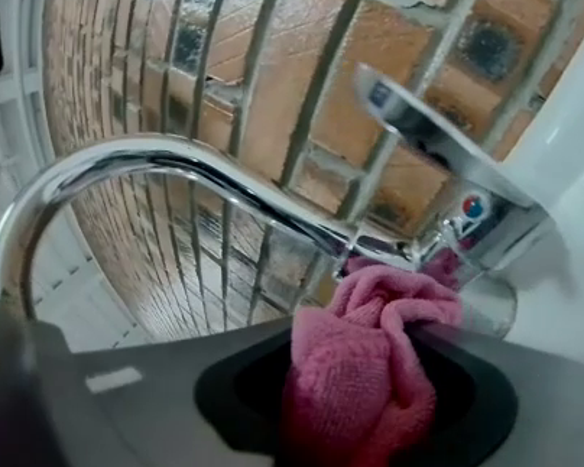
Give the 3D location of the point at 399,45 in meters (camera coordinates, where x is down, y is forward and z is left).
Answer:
(-0.117, 0.094, -0.059)

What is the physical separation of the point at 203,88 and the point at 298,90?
0.358 ft

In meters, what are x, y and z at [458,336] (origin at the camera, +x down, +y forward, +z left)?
(0.040, 0.061, -0.057)

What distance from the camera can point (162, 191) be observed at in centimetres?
33.4

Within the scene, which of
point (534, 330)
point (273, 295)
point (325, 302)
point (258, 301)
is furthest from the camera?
point (258, 301)

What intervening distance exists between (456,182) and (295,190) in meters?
0.136

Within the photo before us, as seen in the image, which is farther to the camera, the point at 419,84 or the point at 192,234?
the point at 192,234

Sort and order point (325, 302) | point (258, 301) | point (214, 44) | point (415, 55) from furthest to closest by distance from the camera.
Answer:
point (258, 301), point (325, 302), point (214, 44), point (415, 55)

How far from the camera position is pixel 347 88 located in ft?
0.418

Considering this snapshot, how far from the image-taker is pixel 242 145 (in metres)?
0.204

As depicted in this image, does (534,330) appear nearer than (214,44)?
Yes

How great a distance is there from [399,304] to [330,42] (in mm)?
165

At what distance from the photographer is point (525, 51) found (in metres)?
0.052

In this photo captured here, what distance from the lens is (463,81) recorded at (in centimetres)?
8.5

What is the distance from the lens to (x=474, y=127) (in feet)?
0.314

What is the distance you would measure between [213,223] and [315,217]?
0.223 metres

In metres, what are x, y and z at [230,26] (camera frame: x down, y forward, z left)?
(-0.168, 0.143, 0.064)

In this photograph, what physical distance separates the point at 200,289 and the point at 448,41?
0.545 m

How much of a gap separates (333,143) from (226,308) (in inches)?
16.36

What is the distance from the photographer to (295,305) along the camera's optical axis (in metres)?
0.317

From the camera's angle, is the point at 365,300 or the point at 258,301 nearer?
the point at 365,300

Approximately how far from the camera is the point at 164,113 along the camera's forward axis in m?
0.241

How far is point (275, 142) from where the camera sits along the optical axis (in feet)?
0.600
